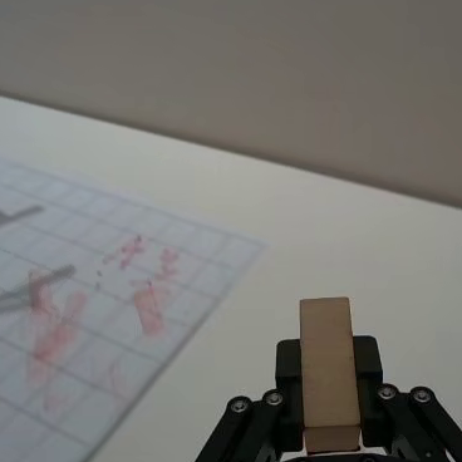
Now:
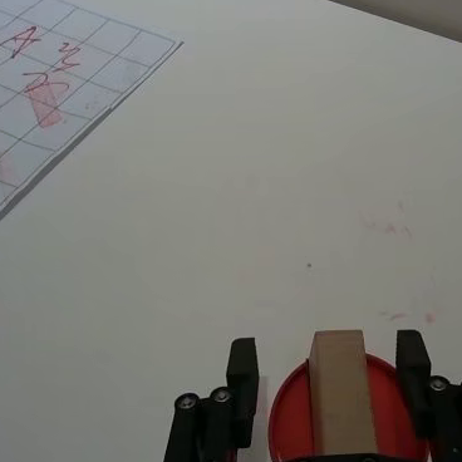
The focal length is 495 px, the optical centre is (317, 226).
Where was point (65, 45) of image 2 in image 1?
[166, 254]
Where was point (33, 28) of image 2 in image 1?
[139, 239]
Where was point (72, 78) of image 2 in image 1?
[172, 285]
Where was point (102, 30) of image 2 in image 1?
[197, 237]
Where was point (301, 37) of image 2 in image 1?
[373, 232]
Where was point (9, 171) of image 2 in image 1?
[119, 382]
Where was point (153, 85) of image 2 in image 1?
[244, 289]
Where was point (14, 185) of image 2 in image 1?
[124, 397]
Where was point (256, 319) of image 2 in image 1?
out of view
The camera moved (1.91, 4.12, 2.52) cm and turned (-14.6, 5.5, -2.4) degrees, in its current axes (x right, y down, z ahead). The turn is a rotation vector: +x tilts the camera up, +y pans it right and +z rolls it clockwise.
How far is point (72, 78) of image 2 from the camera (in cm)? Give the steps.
Match in image 1: (172, 285)
Lens distortion: small
Without the rotation = (172, 285) rotated by (14.6, -5.5, 2.4) degrees = (118, 151)
Disparity in y = 151 − 78 = 73 px
Pixels from centre = 151 − 226 = -75 px
Depth = (focal length × move down − pixels from centre × move ahead) ÷ disparity = (495 × 4.12 − (-75) × 2.52) ÷ 73 = (2039.4 − (-189)) ÷ 73 = 2228.4 ÷ 73 = 30.5 cm
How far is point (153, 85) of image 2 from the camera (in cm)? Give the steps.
Match in image 1: (244, 289)
Lens distortion: small
Without the rotation = (244, 289) rotated by (14.6, -5.5, 2.4) degrees = (194, 158)
Disparity in y = 158 − 85 = 73 px
Pixels from centre = 158 − 226 = -68 px
Depth = (focal length × move down − pixels from centre × move ahead) ÷ disparity = (495 × 4.12 − (-68) × 2.52) ÷ 73 = (2039.4 − (-171.36)) ÷ 73 = 2210.76 ÷ 73 = 30.3 cm
